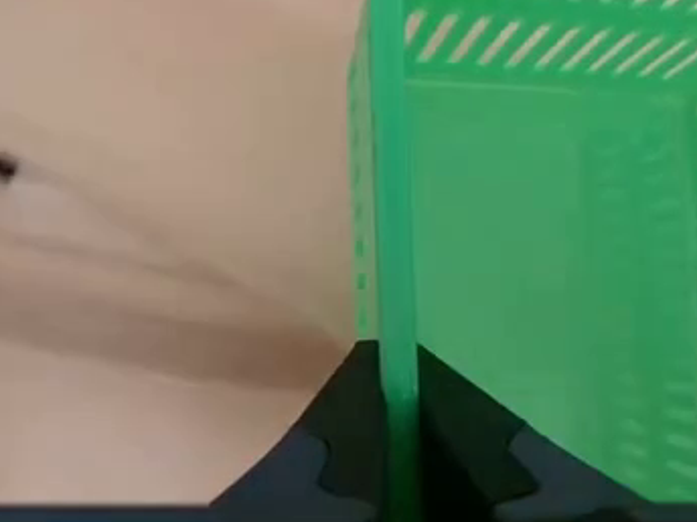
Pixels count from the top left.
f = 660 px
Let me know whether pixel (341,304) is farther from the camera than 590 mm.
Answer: nope
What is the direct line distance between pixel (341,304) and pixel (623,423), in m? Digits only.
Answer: 0.171
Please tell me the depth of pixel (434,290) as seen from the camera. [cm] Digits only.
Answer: 19.1
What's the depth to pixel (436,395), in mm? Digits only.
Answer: 85
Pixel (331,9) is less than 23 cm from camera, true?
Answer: nope
